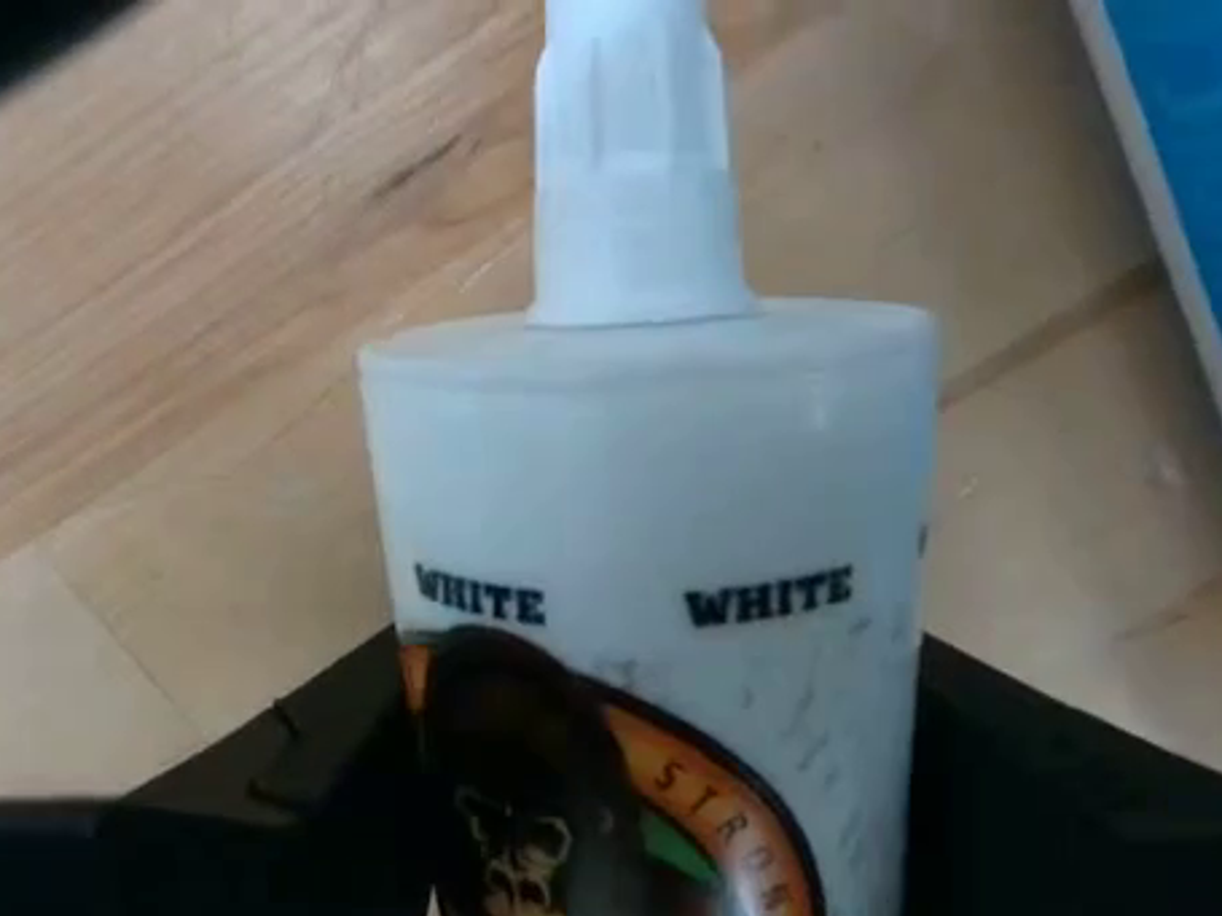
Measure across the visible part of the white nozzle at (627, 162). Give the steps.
Physical size ≈ 1.5 cm
Edges: (538, 162), (729, 162)
Apparent size = 729 - 538 = 191 px
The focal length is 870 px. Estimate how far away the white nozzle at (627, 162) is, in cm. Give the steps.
Distance from the camera = focal length · physical size / apparent size = 870 · 1.5 / 191 = 6.8 cm
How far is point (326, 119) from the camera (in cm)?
9.1
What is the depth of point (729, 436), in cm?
6.0
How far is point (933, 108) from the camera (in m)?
0.094
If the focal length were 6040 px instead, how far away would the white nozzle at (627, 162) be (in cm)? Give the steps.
Distance from the camera = focal length · physical size / apparent size = 6040 · 1.5 / 191 = 47.4 cm
